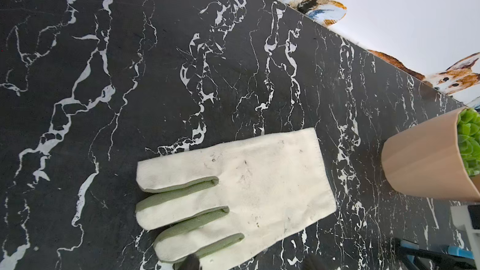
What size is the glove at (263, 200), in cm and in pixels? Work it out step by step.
True size ~ 25.6 cm
Endpoints: (143, 228), (330, 185)
Size in the image = sqrt((330 - 143)**2 + (228 - 185)**2) = 192 px
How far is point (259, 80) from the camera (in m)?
0.315
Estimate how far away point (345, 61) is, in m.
0.413
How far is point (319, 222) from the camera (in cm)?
30.8
